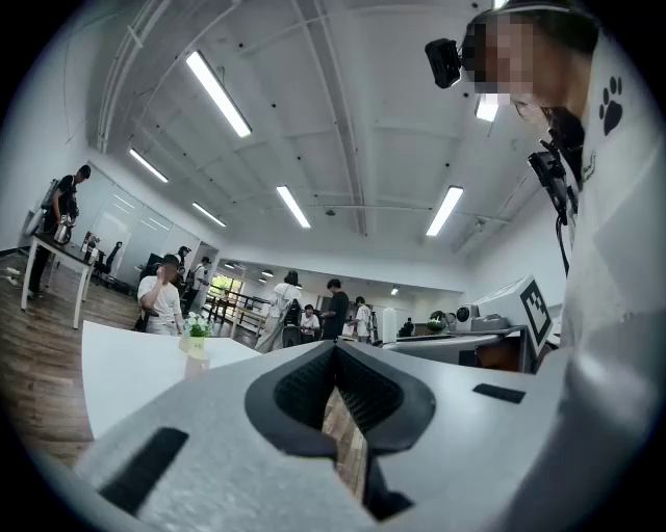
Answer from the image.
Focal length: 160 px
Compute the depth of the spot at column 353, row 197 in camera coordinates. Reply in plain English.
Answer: The photo places the spot at column 353, row 197 at a depth of 3.03 metres.
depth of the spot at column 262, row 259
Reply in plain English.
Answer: From the viewpoint of this photo, the spot at column 262, row 259 is 4.76 metres away.
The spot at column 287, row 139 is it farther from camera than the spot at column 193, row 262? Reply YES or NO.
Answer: NO.
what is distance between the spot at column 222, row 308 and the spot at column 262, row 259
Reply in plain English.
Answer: The Euclidean distance from the spot at column 222, row 308 to the spot at column 262, row 259 measures 2.03 metres.
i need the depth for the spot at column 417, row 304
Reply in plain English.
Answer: Judging by eye, the spot at column 417, row 304 is 4.45 metres from the camera.
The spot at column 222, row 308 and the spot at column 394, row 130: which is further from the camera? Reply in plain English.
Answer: When the spot at column 222, row 308 and the spot at column 394, row 130 are compared by camera distance, the farther is the spot at column 222, row 308.
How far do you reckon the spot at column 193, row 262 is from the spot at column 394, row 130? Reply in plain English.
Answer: A string stretched from the spot at column 193, row 262 to the spot at column 394, row 130 would measure 6.45 metres.
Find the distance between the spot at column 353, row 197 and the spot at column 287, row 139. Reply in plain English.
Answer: The actual distance between the spot at column 353, row 197 and the spot at column 287, row 139 is close to 1.65 metres.
